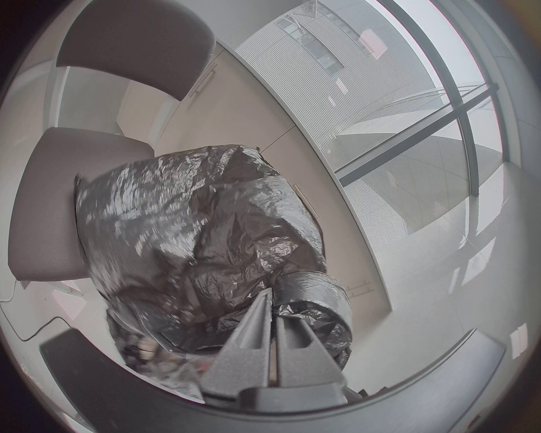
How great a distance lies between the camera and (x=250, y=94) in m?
0.374

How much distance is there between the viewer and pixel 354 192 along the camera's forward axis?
91.7 cm

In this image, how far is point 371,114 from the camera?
0.653 meters

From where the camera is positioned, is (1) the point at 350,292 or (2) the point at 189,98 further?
(1) the point at 350,292

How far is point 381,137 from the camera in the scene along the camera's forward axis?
0.695 meters

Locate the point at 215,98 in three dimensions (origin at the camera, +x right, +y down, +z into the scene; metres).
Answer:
(-0.191, -0.408, 0.397)

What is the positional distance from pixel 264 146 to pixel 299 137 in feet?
0.385

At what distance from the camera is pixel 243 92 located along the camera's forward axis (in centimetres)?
37.4

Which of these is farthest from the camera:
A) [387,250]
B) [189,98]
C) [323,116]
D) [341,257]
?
[387,250]

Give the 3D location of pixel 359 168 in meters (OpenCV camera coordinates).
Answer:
(0.537, -0.291, 0.779)

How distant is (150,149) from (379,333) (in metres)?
1.481

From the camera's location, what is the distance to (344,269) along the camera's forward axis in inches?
25.14

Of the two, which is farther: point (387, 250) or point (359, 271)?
point (387, 250)

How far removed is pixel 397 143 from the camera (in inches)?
25.21

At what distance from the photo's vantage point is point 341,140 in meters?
0.783

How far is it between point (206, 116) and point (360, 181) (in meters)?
0.944

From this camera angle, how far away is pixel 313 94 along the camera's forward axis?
64.7cm

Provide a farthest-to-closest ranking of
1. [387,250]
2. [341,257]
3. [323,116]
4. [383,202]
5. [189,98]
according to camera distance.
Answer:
[387,250] > [383,202] > [323,116] > [341,257] > [189,98]

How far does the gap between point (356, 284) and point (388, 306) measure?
1.399 feet

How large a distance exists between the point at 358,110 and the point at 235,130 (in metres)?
0.760

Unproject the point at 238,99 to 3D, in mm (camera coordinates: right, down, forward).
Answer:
(-106, -383, 389)

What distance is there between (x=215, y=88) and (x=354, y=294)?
3.833ft

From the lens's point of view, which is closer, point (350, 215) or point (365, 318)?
point (350, 215)
